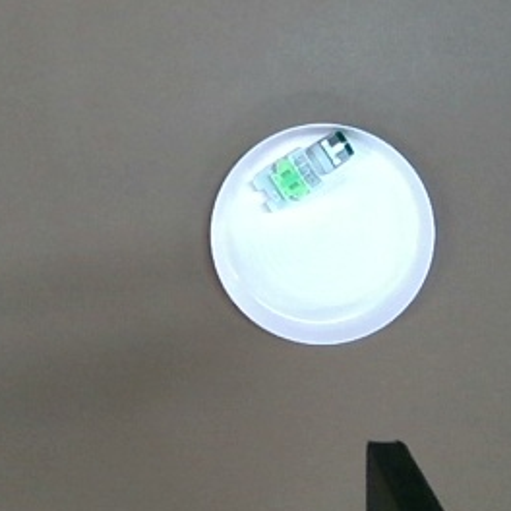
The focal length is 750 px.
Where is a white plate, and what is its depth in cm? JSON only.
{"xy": [322, 270], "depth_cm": 63.7}
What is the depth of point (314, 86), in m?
0.631
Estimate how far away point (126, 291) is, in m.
0.652
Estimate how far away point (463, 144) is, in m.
0.625
